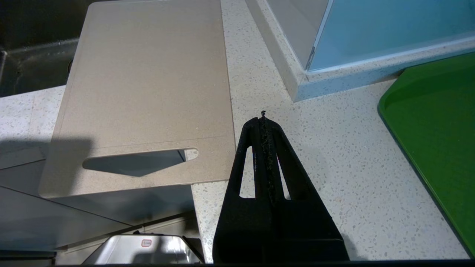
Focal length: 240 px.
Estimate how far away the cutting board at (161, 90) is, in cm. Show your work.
True span ~ 26.1 cm
Opposite edges: (62, 101), (228, 84)
Span in the image = sqrt((228 - 62)**2 + (101 - 84)**2) = 167 px
Depth = focal length * true span / span in the image = 240 * 26.1 / 167 = 37.5 cm
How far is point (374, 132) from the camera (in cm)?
33.1
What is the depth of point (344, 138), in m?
0.330
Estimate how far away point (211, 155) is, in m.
0.310
